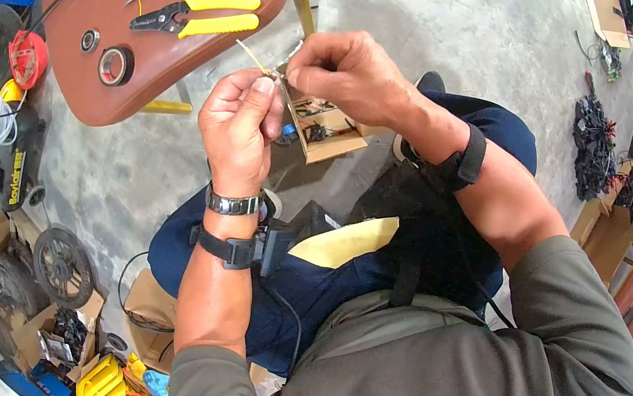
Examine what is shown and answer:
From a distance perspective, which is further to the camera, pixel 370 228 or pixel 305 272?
pixel 370 228

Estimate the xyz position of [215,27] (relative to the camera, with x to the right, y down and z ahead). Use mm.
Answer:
(-107, -182, 243)

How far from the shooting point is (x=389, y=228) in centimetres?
55.0

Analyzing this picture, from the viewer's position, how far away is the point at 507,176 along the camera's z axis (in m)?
0.235

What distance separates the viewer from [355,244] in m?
0.549

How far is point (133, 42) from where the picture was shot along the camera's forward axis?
24.4cm

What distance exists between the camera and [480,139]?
0.778ft

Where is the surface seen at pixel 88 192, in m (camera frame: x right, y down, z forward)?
(-0.885, 0.002, 0.818)

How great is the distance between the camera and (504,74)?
0.671 m

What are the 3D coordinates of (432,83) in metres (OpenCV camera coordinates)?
(0.316, -0.297, 0.650)

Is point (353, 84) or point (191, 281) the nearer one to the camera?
point (353, 84)

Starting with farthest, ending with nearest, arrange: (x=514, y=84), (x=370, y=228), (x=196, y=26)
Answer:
(x=514, y=84)
(x=370, y=228)
(x=196, y=26)

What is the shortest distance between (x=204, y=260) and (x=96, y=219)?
947 mm

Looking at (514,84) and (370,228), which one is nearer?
(370,228)

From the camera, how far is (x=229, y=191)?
0.262 metres

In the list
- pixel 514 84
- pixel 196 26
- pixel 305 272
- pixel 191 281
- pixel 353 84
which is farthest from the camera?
pixel 514 84

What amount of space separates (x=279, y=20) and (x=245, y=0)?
1.602ft

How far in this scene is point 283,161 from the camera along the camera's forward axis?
765 millimetres

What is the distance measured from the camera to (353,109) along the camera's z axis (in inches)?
9.00

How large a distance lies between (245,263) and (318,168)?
52.1cm

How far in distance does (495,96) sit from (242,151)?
2.699 feet

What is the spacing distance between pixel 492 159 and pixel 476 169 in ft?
0.083

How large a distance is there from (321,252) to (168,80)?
16.31 inches
